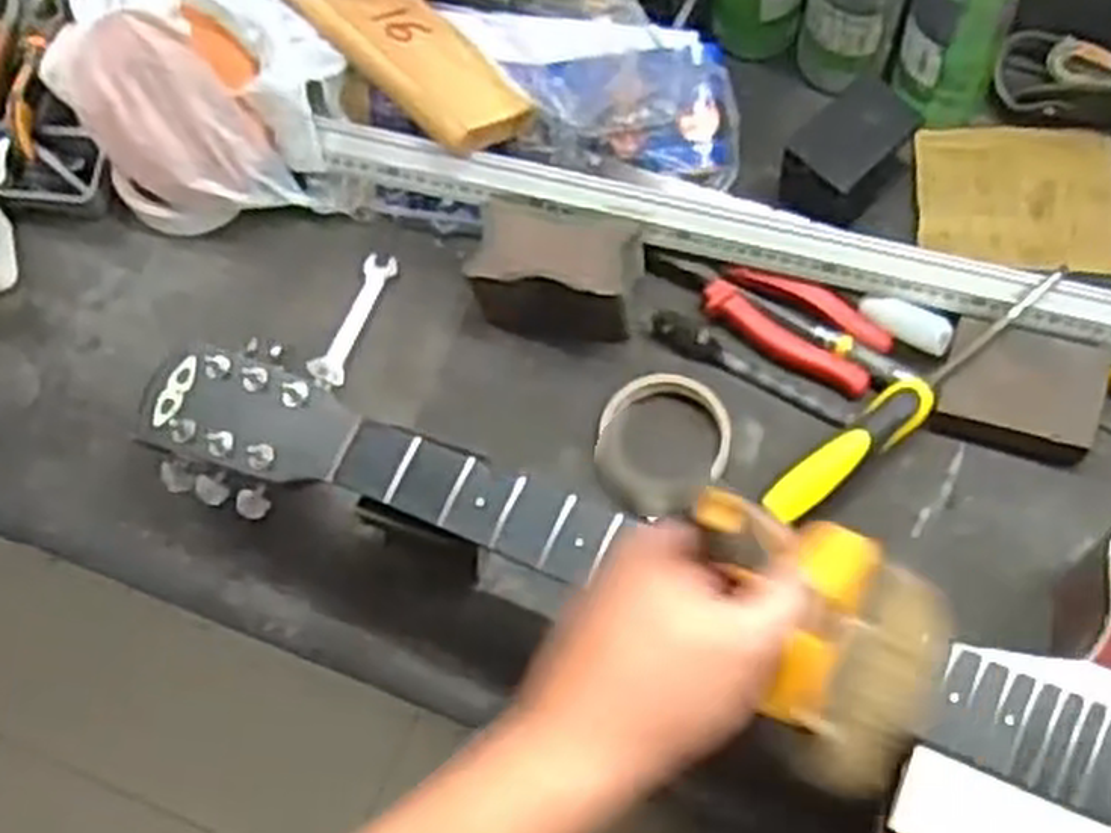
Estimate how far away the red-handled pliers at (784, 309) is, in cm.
77.6
